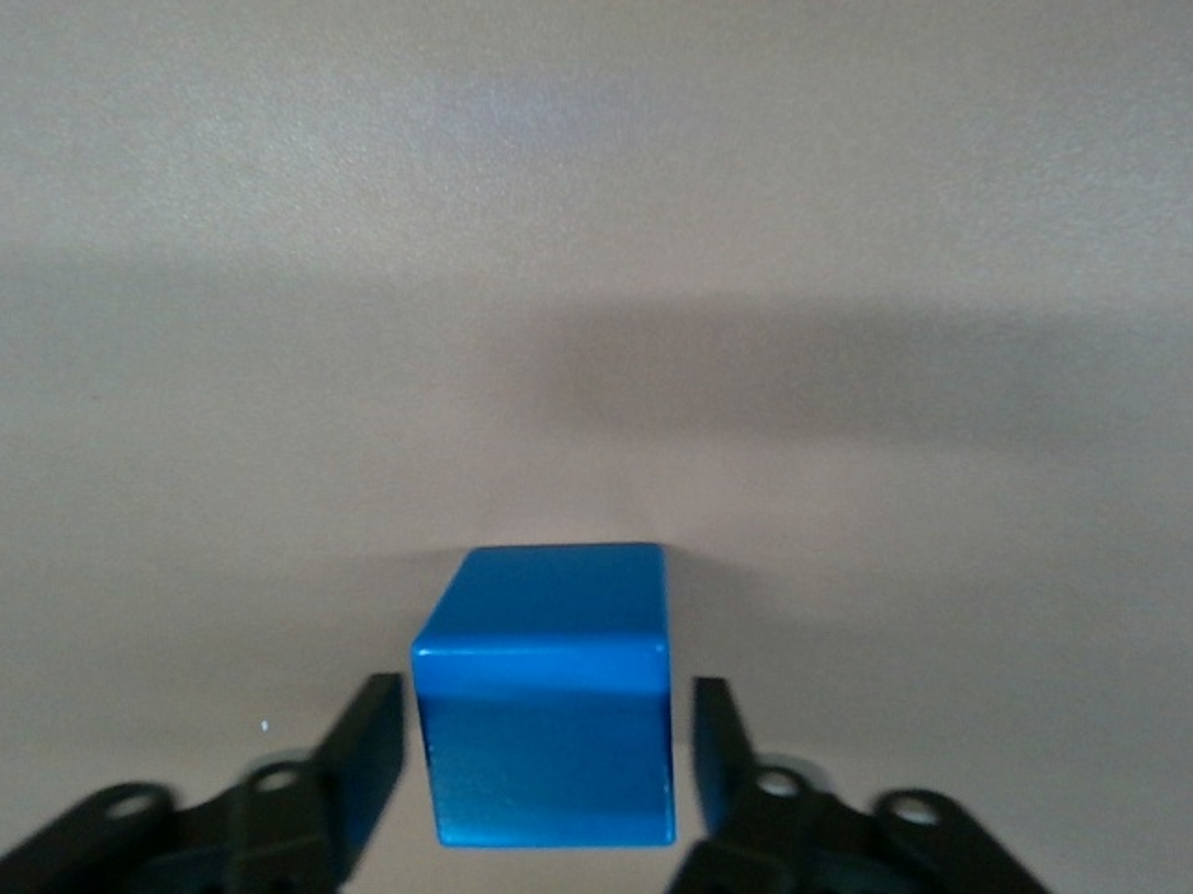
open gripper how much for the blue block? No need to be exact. 48 mm
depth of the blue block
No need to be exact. 137 mm
